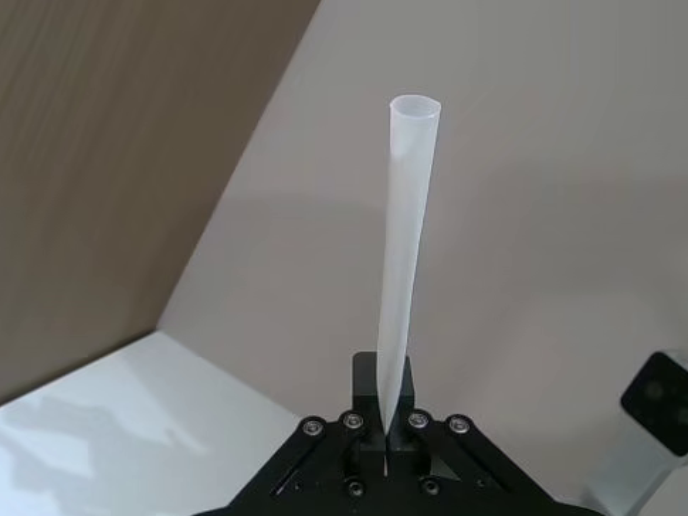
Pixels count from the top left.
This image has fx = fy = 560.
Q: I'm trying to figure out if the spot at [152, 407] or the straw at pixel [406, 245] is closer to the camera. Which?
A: The straw at pixel [406, 245] sits closer.
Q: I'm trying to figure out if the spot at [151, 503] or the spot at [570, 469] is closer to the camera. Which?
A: The spot at [151, 503] sits closer.
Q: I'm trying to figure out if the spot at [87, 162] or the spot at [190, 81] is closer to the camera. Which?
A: The spot at [87, 162] sits closer.
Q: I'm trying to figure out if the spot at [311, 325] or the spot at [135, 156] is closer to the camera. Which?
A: The spot at [135, 156] sits closer.
